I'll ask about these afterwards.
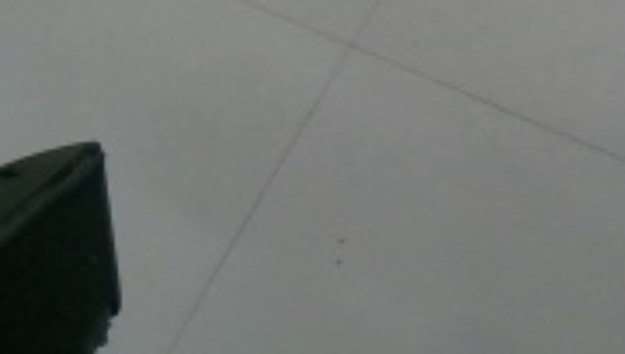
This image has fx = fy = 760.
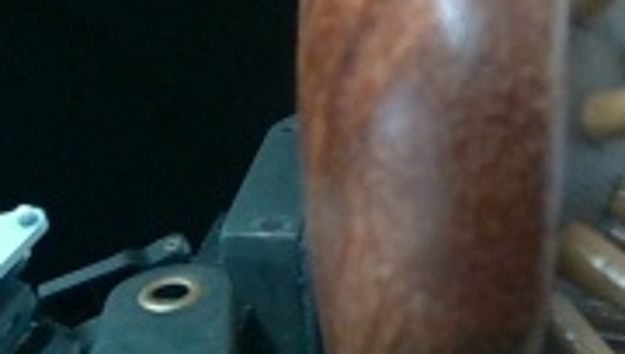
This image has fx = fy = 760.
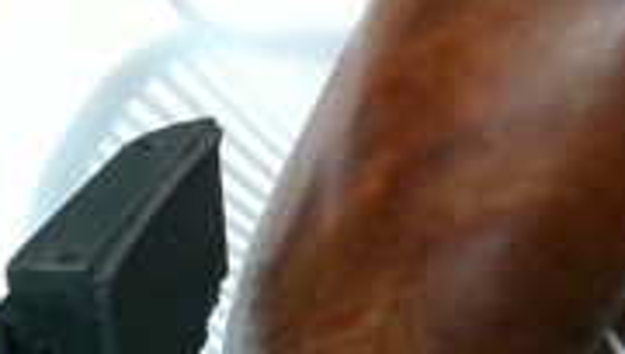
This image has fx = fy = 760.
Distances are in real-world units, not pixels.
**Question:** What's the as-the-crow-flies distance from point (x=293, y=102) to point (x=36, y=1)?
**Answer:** 317 mm

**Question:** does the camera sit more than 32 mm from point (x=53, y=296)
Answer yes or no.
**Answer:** yes

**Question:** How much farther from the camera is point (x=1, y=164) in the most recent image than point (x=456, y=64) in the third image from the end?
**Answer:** 210 mm

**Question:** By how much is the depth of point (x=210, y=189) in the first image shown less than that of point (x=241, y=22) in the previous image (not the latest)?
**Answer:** 1058 mm

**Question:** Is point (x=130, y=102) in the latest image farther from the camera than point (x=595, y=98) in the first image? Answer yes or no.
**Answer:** yes

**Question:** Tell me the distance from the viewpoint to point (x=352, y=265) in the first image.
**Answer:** 179 mm

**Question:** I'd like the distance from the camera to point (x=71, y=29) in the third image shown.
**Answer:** 443 mm

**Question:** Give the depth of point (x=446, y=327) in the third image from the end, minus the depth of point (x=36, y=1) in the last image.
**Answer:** -314 mm

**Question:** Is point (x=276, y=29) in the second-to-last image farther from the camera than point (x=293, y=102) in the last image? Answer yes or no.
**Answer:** yes

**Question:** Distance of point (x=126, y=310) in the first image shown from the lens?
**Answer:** 187 mm

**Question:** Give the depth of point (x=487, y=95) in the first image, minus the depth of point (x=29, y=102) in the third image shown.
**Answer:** -235 mm

